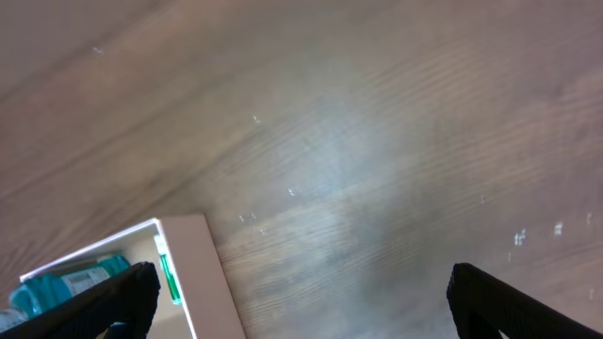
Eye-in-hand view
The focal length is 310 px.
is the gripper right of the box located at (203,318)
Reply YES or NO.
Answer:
YES
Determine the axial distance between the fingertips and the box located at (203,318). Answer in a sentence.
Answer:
Ignoring sideways offset, the box located at (203,318) is ahead of the fingertips along the tool axis by 154 mm.
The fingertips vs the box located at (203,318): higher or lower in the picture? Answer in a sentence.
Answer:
In the picture, the fingertips appear higher than the box located at (203,318).
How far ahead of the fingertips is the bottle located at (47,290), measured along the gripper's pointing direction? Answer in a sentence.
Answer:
Along the tool axis, the bottle located at (47,290) sits beyond the tool tip by 161 mm.
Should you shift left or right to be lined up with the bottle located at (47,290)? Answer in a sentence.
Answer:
To bring the tool in line with the bottle located at (47,290), nudge it left.
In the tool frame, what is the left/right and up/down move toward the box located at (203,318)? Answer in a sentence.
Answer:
In the tool frame, pointing the fingers straight at the box located at (203,318) calls for a shift of 101 mm to the left and 207 mm down.
